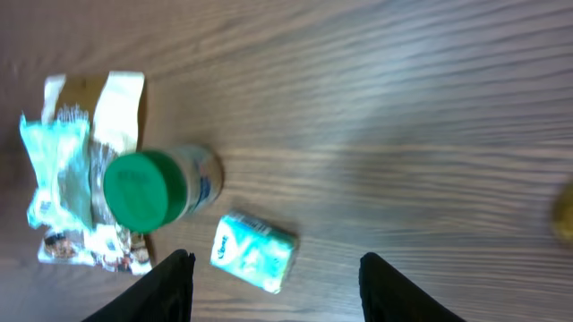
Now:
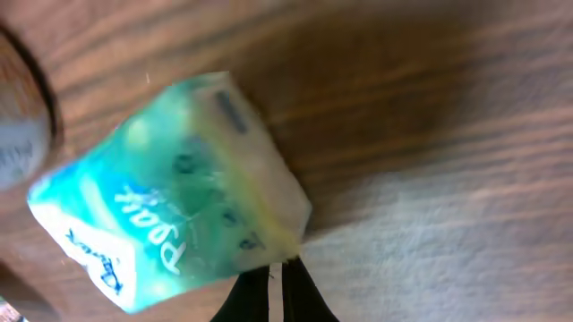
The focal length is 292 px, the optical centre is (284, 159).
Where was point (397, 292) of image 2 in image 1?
[311, 295]
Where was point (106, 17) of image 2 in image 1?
[253, 174]
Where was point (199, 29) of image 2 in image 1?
[279, 189]
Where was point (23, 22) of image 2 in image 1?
[227, 164]
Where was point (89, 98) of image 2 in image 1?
[234, 191]
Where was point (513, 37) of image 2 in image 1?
[355, 225]
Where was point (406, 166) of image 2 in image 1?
[324, 249]
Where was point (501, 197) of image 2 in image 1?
[348, 268]
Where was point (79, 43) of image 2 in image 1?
[241, 176]
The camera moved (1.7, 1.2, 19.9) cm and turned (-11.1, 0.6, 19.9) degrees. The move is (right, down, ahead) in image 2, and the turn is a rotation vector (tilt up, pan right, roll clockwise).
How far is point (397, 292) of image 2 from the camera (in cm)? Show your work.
Same point in image 1: (311, 295)
Lens distortion: small
Corrected for the turn = (311, 295) rotated by (11.1, -0.6, -19.9) degrees = (339, 217)
Shift in y = 217 - 292 = -75 px
Pixels from centre = 217 - 159 = 58 px
Depth = (focal length × move down - pixels from centre × move ahead) / shift = (292 × 1.2 - 58 × 19.9) / (-75) = (350.4 - 1154.2) / (-75) = -803.8 / (-75) = 10.7 cm
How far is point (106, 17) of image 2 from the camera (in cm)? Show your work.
Same point in image 1: (253, 174)
Lens distortion: small
Corrected for the turn = (253, 174) rotated by (11.1, -0.6, -19.9) degrees = (247, 129)
Shift in x = 247 - 106 = 141 px
Pixels from centre = 247 - 284 = -37 px
Depth = (focal length × move right - pixels from centre × move ahead) / shift = (292 × 1.7 - (-37) × 19.9) / 141 = (496.4 - (-736.3)) / 141 = 1232.7 / 141 = 8.7 cm
